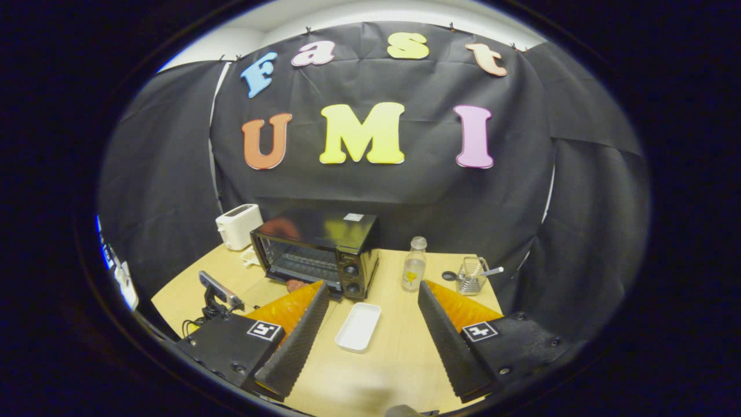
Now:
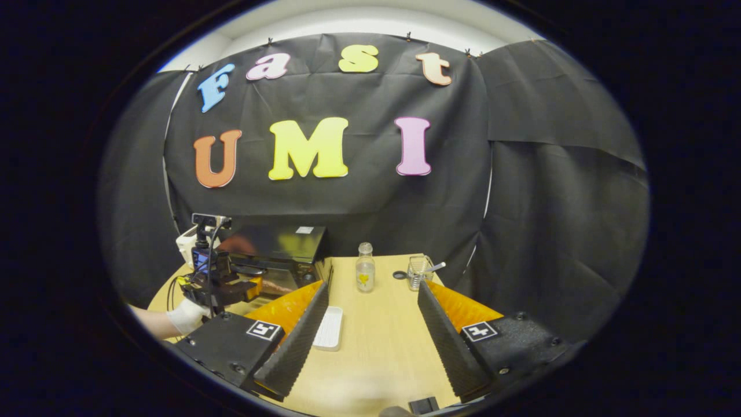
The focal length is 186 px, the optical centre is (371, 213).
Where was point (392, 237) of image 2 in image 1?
[447, 234]
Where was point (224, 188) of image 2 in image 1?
[272, 170]
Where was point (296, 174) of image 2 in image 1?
[348, 159]
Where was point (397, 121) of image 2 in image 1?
[457, 109]
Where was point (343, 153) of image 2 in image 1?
[400, 139]
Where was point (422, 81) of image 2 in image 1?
[478, 70]
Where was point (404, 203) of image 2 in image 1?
[463, 197]
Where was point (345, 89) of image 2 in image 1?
[398, 75]
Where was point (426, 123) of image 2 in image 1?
[487, 112]
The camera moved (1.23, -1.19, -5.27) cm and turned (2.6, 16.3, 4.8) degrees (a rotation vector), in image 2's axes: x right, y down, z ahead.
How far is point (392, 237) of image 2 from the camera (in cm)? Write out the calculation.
Same point in image 1: (447, 234)
Lens distortion: small
Corrected for the turn = (447, 234) rotated by (-2.6, -16.3, -4.8) degrees = (392, 237)
Shift in x = 392 − 392 = 0 px, too small to triangulate
Depth ≈ 87.8 cm
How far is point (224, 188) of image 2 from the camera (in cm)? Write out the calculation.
Same point in image 1: (272, 170)
Lens distortion: too large to triangulate
Depth ≈ 68.7 cm
